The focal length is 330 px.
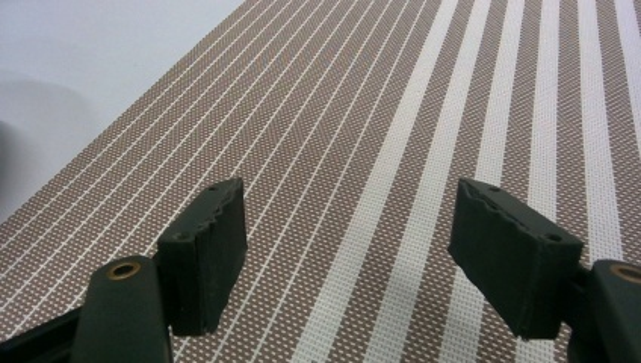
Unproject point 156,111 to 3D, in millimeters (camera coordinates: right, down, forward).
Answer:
(-97, -41, 194)

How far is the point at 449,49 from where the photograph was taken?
0.693 feet

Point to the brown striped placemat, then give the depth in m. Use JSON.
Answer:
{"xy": [393, 114], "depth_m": 0.179}

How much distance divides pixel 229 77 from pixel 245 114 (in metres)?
0.038

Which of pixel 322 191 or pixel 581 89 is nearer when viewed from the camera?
pixel 322 191

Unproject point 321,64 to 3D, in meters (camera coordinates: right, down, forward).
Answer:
(0.001, -0.075, 0.211)

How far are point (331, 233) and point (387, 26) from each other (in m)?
0.167

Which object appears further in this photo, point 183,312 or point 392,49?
point 392,49

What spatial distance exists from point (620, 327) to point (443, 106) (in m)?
0.148

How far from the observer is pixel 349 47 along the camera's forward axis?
219 mm

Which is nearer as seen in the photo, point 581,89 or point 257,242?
point 257,242

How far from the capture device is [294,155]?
167mm

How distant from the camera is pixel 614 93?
178mm

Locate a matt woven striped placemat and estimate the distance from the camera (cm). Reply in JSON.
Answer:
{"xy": [424, 114], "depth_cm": 17.7}

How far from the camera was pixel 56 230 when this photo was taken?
0.149 meters

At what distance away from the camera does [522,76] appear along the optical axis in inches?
7.53

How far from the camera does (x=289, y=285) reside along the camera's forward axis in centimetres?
12.7

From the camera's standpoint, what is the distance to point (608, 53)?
0.198 m

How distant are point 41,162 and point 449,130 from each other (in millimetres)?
218
